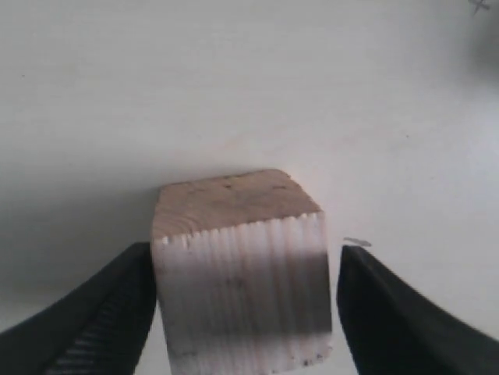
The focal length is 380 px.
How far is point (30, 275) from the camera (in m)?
0.15
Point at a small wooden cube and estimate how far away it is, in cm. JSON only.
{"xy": [239, 249], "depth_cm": 10.4}
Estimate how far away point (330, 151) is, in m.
0.16
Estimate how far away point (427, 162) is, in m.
0.17
